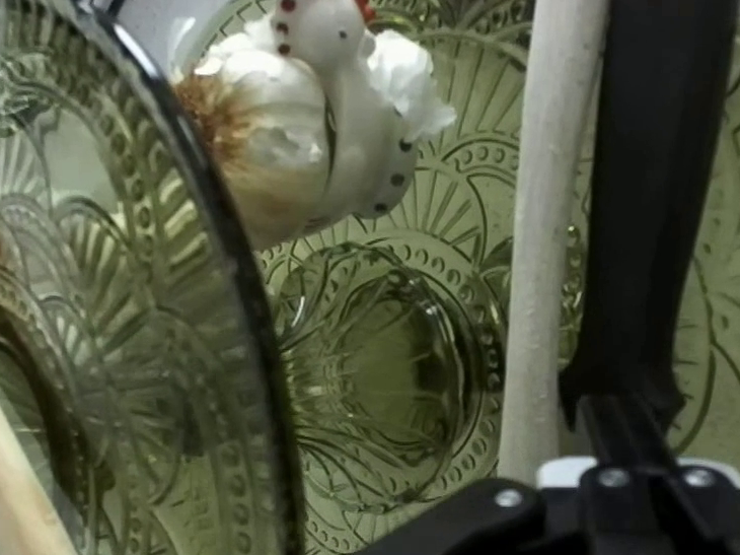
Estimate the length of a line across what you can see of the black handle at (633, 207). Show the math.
Actual span ≈ 2.7 cm
Endpoints: (590, 202), (700, 216)
Span in the image = sqrt((700 - 590)^2 + (216 - 202)^2) = 111 px
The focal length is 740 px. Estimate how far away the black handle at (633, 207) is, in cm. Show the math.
Distance = focal length * actual span / span in the image = 740 * 2.7 / 111 = 18.0 cm
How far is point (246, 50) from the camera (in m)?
0.196
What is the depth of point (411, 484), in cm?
25.7
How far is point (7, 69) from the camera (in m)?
0.159
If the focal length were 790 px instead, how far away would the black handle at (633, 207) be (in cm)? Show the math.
Distance = focal length * actual span / span in the image = 790 * 2.7 / 111 = 19.2 cm
